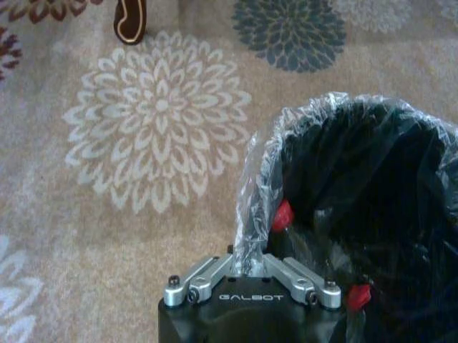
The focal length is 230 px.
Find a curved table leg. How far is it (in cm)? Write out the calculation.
Pixel: (132, 17)
Opposite edges: (114, 22), (145, 22)
Size in pixels = 145 - 114 = 31 px
Physical size ≈ 8.4 cm
Distance = focal length · physical size / size in pixels = 230 · 8.4 / 31 = 62.3 cm
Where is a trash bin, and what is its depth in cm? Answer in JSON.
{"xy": [363, 166], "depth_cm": 24.4}
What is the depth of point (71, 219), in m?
0.452
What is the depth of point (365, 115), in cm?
21.9
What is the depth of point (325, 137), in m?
0.226
